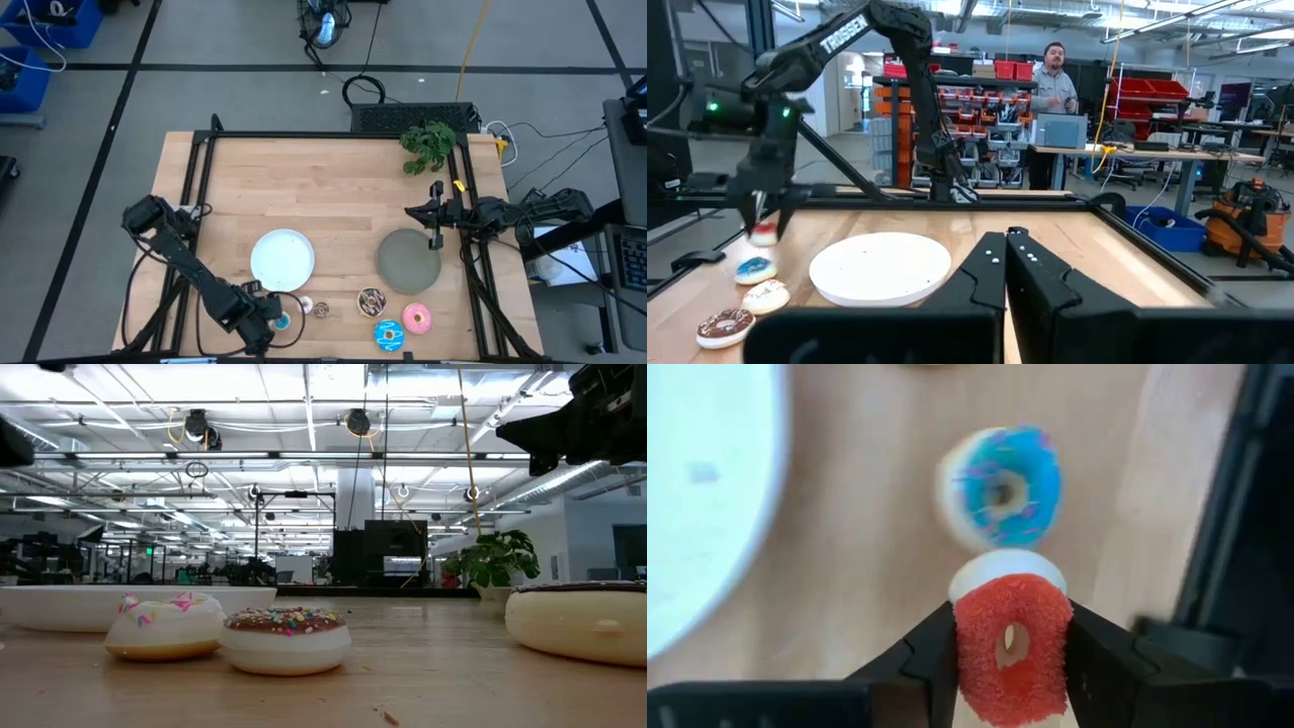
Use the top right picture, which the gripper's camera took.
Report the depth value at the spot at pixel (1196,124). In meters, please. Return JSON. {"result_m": 3.311}
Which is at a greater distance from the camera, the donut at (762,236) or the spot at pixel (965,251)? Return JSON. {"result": "spot at pixel (965,251)"}
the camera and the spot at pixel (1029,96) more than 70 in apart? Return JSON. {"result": true}
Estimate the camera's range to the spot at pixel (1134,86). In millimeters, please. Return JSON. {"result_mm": 3412}
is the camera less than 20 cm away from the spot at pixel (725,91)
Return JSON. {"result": false}
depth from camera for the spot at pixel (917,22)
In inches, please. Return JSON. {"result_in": 23.4}
